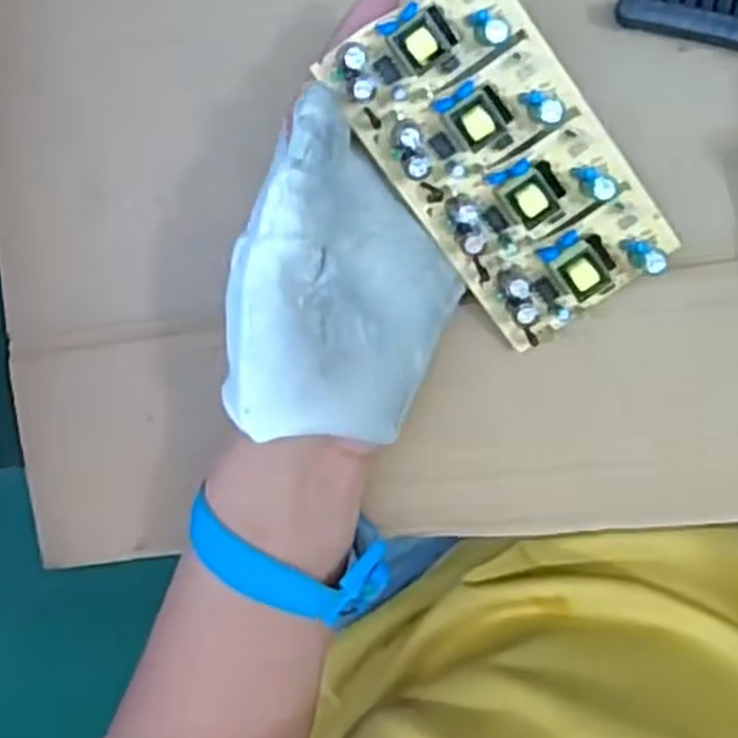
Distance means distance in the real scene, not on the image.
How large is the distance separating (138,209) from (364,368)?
4.99 inches

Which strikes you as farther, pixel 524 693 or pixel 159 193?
pixel 524 693

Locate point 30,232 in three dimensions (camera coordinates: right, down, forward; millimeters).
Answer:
(-149, -60, 366)

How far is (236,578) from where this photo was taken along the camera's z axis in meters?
0.33

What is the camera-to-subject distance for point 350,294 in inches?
12.30

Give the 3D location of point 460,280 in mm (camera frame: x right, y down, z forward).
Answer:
(34, -35, 334)

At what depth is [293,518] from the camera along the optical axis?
32.9cm

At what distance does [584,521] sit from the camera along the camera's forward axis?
383 mm

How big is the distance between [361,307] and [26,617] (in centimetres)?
187.7

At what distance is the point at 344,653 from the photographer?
530mm

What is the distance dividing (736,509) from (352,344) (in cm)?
17.4

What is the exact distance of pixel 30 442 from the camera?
383mm

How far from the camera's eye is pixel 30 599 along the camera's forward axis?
194.4cm

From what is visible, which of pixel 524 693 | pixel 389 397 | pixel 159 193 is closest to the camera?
pixel 389 397

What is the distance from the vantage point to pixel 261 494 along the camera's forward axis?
0.33m

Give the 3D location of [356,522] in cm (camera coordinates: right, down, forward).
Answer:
(-0.6, 5.9, 36.5)

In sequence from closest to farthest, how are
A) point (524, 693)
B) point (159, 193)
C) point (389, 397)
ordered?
point (389, 397) < point (159, 193) < point (524, 693)

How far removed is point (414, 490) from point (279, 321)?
116 mm

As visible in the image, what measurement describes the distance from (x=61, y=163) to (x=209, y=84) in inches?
2.91

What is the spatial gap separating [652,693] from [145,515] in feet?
0.71

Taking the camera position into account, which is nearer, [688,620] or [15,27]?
[15,27]

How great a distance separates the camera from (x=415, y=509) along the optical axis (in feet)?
1.22
